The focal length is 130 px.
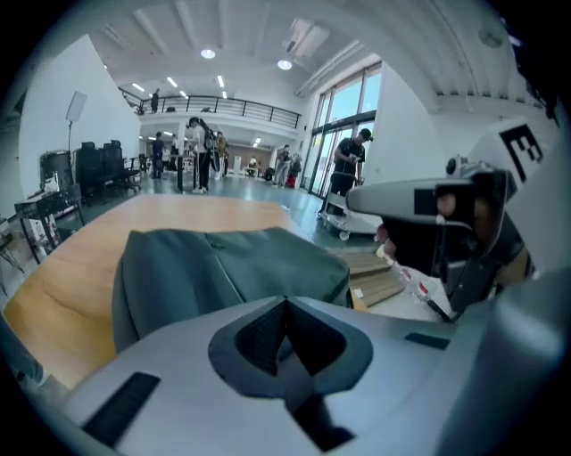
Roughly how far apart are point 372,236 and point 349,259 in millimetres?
982

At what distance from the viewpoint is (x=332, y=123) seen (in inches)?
142.22

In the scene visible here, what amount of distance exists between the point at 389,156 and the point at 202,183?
12.189 ft

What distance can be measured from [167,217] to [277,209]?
597mm

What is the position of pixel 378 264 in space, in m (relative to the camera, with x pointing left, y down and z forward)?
(-1.255, 0.471, 1.549)

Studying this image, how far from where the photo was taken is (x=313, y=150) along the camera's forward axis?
482.0 cm

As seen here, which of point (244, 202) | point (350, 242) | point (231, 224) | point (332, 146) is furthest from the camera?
point (332, 146)

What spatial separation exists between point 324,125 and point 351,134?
5.124 feet

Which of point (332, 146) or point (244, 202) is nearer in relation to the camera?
point (244, 202)

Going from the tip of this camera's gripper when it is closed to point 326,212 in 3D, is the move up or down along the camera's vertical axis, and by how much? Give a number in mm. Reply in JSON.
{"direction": "up", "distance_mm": 342}

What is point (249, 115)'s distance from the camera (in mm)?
4677

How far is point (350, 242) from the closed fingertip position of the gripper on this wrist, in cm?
200.4

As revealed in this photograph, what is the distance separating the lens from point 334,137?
378.5 centimetres

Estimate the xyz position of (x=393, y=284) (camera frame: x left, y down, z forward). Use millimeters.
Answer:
(-1415, 711, 1387)

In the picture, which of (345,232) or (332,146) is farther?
(332,146)

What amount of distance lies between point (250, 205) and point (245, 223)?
0.269 meters

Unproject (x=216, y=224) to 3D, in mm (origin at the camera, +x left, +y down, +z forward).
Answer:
(275, -20, 511)

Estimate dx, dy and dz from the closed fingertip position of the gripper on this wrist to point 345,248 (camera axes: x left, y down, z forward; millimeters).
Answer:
(-812, 204, 1588)

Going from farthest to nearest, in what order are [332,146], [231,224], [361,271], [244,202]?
[332,146], [361,271], [244,202], [231,224]

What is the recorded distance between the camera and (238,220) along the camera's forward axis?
23.11 inches

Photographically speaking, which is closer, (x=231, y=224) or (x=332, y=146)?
(x=231, y=224)

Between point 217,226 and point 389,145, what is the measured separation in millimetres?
3035

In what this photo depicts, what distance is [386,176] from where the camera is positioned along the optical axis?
2.018 metres

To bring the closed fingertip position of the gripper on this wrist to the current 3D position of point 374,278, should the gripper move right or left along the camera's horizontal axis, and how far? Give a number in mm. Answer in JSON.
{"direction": "right", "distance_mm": 1110}

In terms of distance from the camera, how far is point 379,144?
2058mm

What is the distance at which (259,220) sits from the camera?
63.3cm

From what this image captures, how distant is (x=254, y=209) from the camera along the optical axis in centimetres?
75.4
